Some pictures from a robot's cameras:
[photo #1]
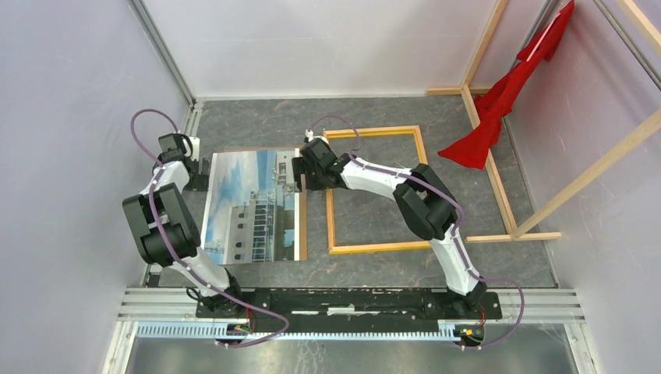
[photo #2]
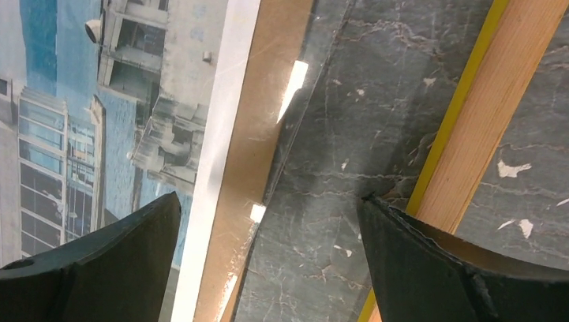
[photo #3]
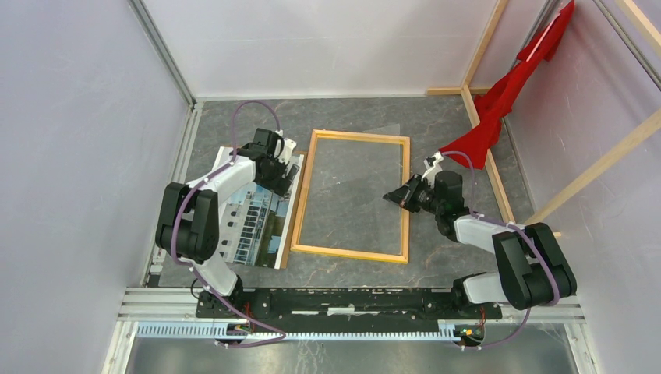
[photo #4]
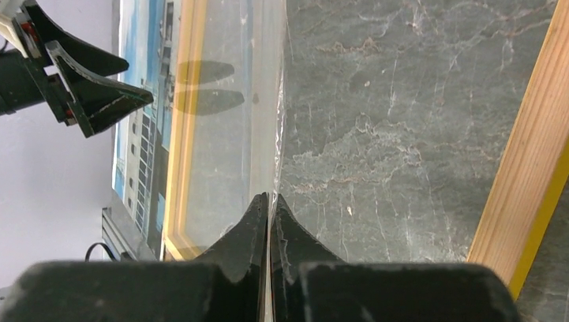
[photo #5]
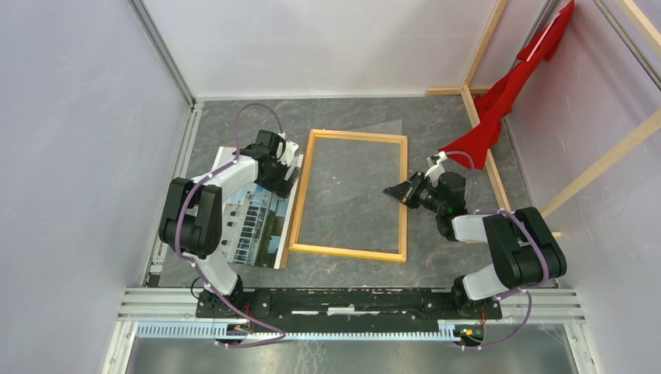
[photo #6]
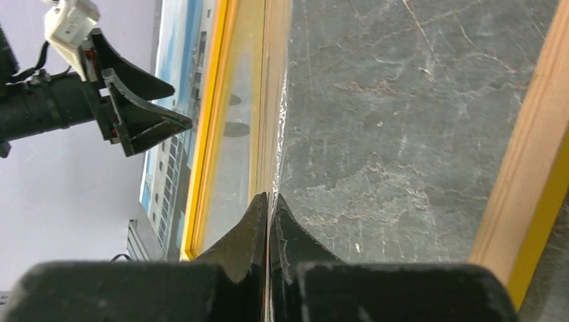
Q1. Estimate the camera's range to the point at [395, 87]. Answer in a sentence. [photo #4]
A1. Its depth is about 7.1 inches.

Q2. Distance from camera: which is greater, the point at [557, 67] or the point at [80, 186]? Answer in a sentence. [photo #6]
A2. The point at [80, 186] is more distant.

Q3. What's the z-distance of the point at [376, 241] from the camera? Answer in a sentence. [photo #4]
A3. I'd say 7.6 inches.

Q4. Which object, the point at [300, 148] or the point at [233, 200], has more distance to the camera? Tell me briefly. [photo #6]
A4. Probably the point at [233, 200].

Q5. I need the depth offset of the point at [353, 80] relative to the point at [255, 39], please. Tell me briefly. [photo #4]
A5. Close to -3.1 inches.

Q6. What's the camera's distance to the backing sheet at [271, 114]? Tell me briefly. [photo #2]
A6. Somewhere near 6.1 inches.

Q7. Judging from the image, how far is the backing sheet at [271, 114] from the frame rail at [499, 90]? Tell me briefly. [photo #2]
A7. roughly 3.5 inches

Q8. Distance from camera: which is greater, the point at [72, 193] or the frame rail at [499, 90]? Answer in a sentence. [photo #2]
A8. The point at [72, 193], it's more distant.

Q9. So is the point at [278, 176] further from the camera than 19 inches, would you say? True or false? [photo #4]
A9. False

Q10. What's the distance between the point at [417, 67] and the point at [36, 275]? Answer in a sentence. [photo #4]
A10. I'd say 6.9 inches.

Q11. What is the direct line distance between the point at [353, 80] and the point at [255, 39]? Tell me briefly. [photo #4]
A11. Around 4.5 inches.

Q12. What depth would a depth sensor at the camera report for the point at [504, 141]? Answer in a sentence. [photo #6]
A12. It's roughly 5.7 inches from the lens.

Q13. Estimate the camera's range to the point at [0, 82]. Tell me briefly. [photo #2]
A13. Looks like 7.7 inches.

